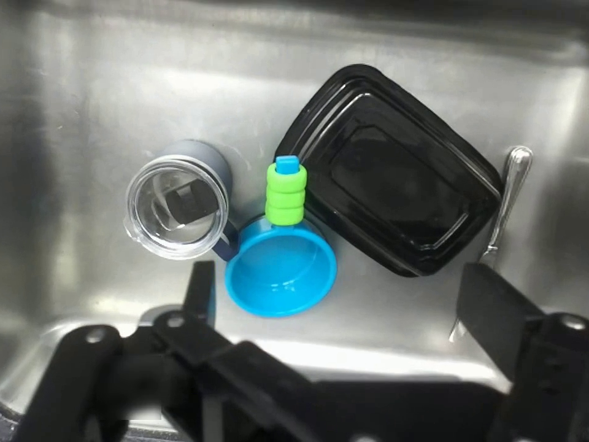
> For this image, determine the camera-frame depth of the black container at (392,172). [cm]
About 43.1 cm.
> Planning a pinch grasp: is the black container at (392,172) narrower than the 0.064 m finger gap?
Nope.
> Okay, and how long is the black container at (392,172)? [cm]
It's about 21.5 cm long.
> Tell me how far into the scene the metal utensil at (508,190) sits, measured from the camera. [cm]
The camera is 45.9 cm from the metal utensil at (508,190).
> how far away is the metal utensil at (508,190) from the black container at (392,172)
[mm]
Around 131 mm.
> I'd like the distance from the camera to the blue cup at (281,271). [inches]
Looks like 20.3 in.
